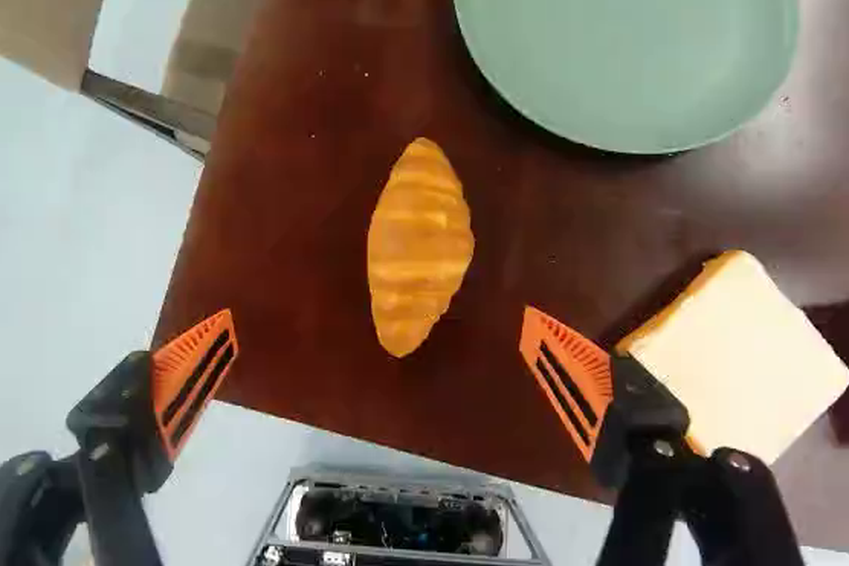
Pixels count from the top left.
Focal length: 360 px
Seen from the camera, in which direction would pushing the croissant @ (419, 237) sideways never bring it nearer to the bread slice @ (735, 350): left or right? left
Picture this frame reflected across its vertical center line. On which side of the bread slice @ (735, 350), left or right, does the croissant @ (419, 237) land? right
